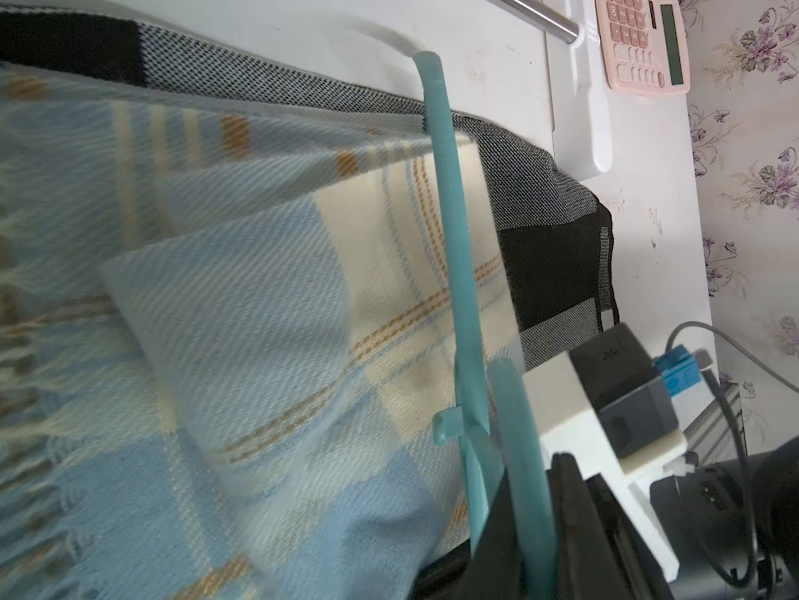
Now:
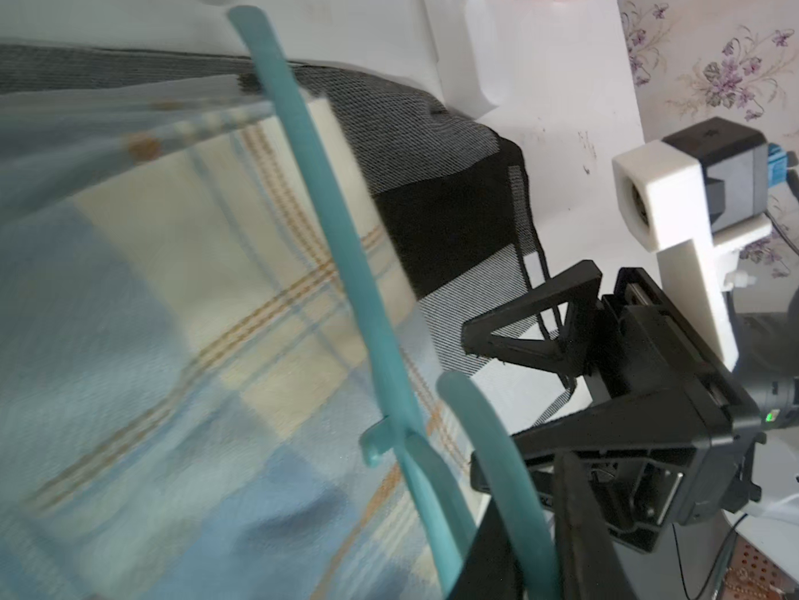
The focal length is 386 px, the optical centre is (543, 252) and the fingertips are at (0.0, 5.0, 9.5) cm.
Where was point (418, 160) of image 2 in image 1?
[536, 207]
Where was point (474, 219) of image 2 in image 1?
[569, 269]
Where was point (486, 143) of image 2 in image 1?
[588, 202]
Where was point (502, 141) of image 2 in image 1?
[598, 204]
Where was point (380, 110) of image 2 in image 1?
[516, 160]
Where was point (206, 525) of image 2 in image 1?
[331, 509]
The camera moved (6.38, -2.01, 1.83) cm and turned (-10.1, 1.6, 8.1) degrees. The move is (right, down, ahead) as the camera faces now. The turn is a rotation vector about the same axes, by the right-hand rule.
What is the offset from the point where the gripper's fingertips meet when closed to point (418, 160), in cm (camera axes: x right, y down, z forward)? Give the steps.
Match in image 1: (536, 207)
Lens distortion: small
With the camera's turn undone = (536, 207) rotated by (10.1, -1.6, -8.1) degrees = (513, 138)
Parallax in x = 513 - 418 = 95 px
Pixels from centre = 513 - 543 = -30 px
Depth = (focal length * move right - pixels from centre * move ahead) / parallax = (386 * 6.38 - (-30) * 1.83) / 95 = (2462.68 - (-54.9)) / 95 = 2517.58 / 95 = 26.5 cm
Right of the camera ≈ -8.6 cm
Down from the camera ≈ -5.9 cm
From the fingertips = (right, down, depth) - fingertips = (-8.6, -5.9, 26.5) - (0.0, 5.0, 9.5) = (-8.6, -10.9, 17.0) cm
Would closing now pinch that exact spot? no
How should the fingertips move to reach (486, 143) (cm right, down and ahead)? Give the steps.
Match in image 1: (588, 202)
Lens distortion: small
With the camera's turn undone = (588, 202) rotated by (10.1, -1.6, -8.1) degrees = (566, 125)
Parallax in x = 566 - 486 = 80 px
Pixels from centre = 566 - 543 = 23 px
Depth = (focal length * move right - pixels from centre * move ahead) / parallax = (386 * 6.38 - 23 * 1.83) / 80 = (2462.68 - 42.09) / 80 = 2420.59 / 80 = 30.3 cm
Right of the camera ≈ -4.5 cm
Down from the camera ≈ -8.0 cm
From the fingertips = (right, down, depth) - fingertips = (-4.5, -8.0, 30.3) - (0.0, 5.0, 9.5) = (-4.5, -13.0, 20.8) cm
Would closing now pinch that exact spot? no
